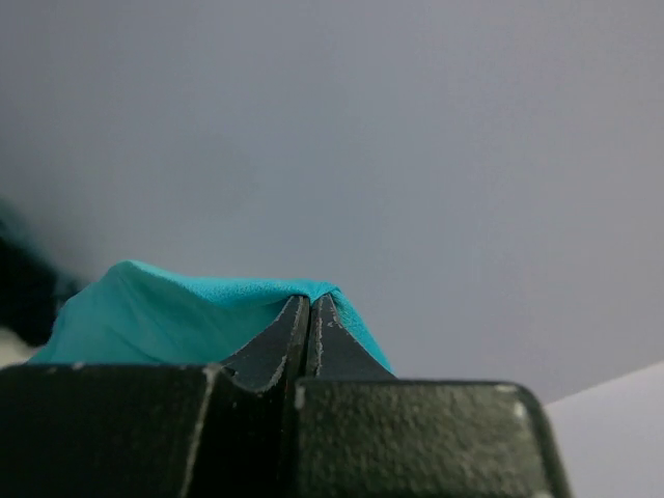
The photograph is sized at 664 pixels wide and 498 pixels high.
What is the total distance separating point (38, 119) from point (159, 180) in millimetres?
136

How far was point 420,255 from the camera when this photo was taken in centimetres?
59.9

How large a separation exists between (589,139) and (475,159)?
139mm

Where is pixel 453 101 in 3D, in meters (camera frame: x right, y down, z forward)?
(0.138, -0.168, 0.450)

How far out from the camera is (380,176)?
50.7 cm

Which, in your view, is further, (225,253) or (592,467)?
(592,467)

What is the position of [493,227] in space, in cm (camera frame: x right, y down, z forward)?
(23.0, -3.4, 57.2)

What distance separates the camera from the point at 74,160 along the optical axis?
475mm

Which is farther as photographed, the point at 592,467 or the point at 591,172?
the point at 592,467

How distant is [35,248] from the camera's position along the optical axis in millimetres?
535

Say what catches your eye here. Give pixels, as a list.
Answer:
- teal cloth (188,316)

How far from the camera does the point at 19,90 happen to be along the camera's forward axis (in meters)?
0.42

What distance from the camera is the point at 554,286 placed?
658 mm

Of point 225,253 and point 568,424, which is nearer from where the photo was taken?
point 225,253

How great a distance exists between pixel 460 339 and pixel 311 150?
1.515ft

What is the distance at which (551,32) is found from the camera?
0.41 meters

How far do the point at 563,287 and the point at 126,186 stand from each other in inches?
26.43

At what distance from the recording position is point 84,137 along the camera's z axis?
456 millimetres
